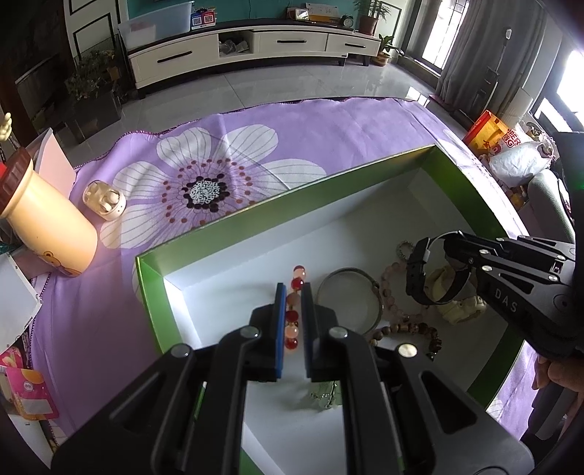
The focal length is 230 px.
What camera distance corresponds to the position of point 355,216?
21.6 cm

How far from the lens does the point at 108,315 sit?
0.472ft

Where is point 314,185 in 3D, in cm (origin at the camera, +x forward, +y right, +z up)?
(14.1, 1.4, 2.9)

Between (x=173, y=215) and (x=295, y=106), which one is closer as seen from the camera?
(x=173, y=215)

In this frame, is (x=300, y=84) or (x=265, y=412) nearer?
(x=265, y=412)

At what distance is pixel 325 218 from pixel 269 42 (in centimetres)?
165.2

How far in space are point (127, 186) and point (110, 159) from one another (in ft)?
0.219

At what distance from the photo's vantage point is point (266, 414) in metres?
0.126

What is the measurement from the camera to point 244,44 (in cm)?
116.4

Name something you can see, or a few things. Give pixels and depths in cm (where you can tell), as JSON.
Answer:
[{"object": "green box", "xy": [292, 194], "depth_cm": 13.6}, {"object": "cream bottle", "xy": [47, 227]}, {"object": "purple flowered cloth", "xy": [329, 146], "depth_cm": 27.3}, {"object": "black watch", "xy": [416, 274], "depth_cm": 14.4}, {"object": "earbud case", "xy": [104, 199], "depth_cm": 18.5}, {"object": "cream watch", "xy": [462, 309], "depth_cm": 14.5}]

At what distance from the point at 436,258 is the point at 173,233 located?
26.8 cm

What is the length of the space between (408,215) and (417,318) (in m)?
0.113

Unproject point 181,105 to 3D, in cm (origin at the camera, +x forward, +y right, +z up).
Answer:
(105.4, -65.3, 74.6)

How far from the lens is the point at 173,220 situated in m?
0.200

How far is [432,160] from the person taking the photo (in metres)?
0.197

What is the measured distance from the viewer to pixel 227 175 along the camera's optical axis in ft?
0.758

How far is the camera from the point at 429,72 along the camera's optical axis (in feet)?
5.409

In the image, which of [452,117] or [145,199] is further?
[452,117]
